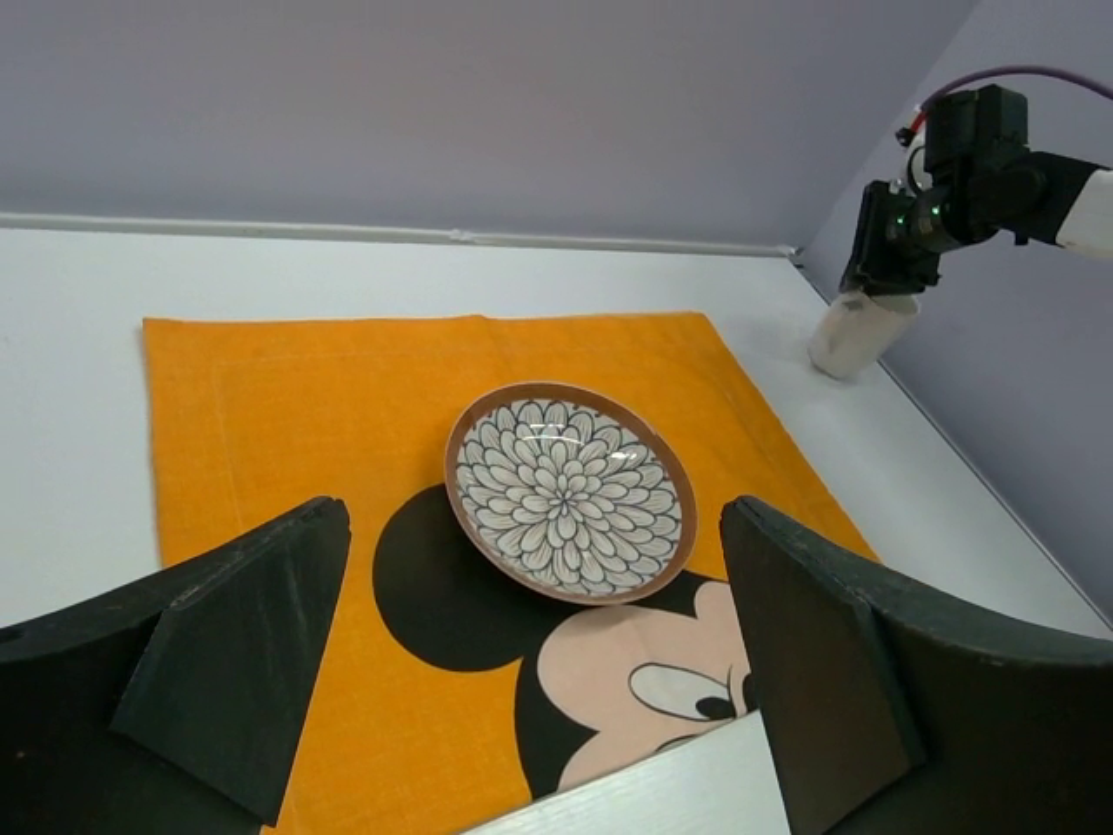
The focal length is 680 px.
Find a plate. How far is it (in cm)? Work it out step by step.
Pixel: (574, 496)
Edges: (456, 424), (684, 561)
Size in pixels = √((684 − 456)² + (561 − 424)²) = 266 px
Physical size ≈ 20.2 cm
Depth = focal length × physical size ÷ size in pixels = 680 × 20.2 ÷ 266 = 51.6 cm
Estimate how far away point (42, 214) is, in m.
0.578
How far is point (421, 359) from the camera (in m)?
0.600
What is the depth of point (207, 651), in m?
0.090
